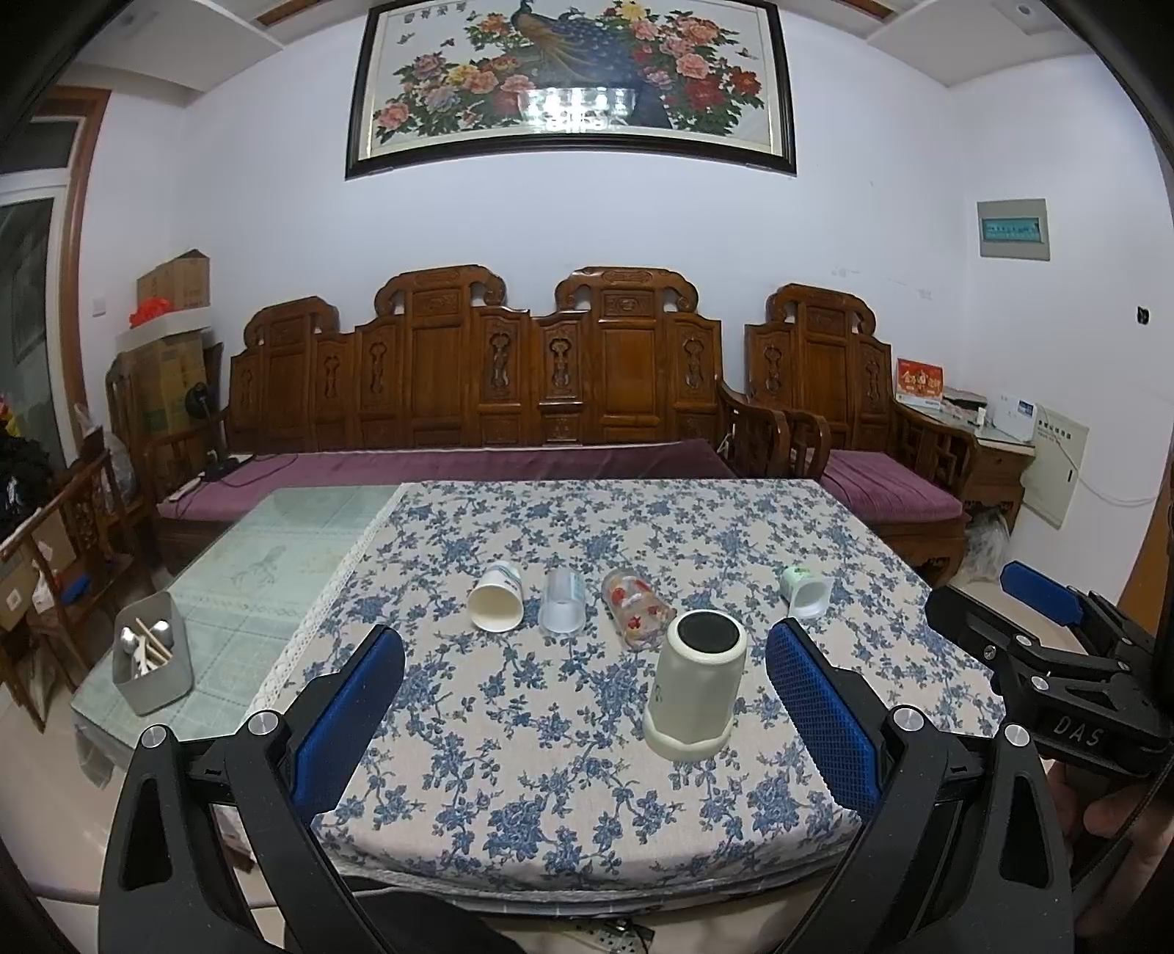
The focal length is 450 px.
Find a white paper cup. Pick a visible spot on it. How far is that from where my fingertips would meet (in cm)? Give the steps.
Where the fingertips would meet: pixel (585, 616), depth ~ 13.1 cm
White paper cup: pixel (495, 601), depth ~ 54.0 cm
Ahead = object depth - fingertip depth = 54.0 - 13.1 = 40.9 cm
Right of the fingertips ~ -11.2 cm
Down from the fingertips ~ 9.2 cm
Total distance = sqrt(ahead**2 + right**2 + down**2) = sqrt(40.9**2 + (-11.2)**2 + 9.2**2) = 43.4 cm
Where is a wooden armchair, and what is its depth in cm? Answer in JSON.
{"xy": [817, 362], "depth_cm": 157.4}
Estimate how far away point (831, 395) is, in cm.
159.9
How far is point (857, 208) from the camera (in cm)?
136.6
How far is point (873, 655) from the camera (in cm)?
47.8
